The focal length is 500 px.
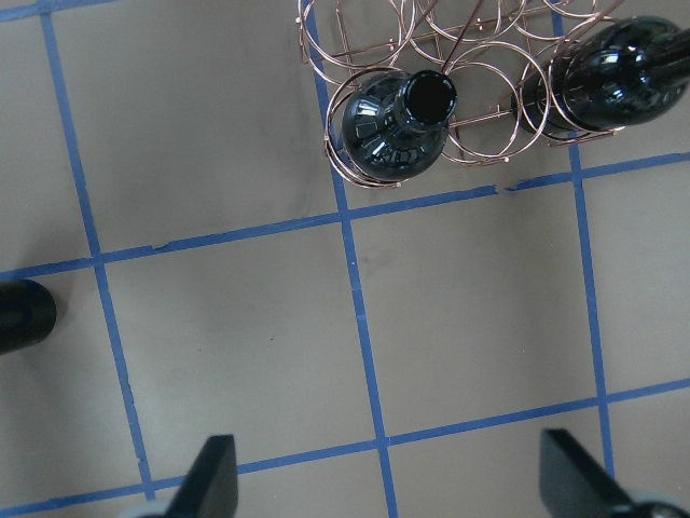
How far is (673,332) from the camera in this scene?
525 mm

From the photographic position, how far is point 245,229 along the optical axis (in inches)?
19.29

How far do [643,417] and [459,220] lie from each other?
11.59 inches

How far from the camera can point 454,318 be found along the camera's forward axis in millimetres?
511

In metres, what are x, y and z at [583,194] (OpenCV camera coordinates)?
(0.235, -0.062, 0.504)

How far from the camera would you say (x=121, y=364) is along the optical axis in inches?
19.61

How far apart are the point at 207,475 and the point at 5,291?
1.366 ft

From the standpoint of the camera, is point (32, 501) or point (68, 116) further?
point (32, 501)

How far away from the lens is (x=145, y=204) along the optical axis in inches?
19.00

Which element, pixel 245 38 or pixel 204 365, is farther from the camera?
pixel 204 365

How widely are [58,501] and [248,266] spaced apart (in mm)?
316

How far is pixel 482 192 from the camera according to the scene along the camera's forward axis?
1.635ft

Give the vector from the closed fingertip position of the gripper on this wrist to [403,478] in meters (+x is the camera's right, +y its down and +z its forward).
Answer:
(0.045, 0.176, 0.368)

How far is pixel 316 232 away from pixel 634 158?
1.082 ft

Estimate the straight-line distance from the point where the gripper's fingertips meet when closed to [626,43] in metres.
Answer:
0.303

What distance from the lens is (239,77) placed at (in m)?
0.474

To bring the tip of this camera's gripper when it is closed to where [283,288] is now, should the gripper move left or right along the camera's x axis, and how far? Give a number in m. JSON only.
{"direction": "left", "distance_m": 0.079}

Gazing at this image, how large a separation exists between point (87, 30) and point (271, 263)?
27.6 centimetres

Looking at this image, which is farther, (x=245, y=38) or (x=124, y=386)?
(x=124, y=386)

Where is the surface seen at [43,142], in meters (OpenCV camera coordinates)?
(-0.293, -0.107, 0.471)

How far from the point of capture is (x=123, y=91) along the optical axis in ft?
1.542

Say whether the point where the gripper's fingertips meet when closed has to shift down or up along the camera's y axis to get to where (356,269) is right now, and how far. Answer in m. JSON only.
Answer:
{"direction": "up", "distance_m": 0.047}

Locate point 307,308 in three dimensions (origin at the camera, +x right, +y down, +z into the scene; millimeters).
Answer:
(-44, 53, 502)

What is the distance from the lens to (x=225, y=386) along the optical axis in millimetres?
506

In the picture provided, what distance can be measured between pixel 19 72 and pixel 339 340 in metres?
0.396
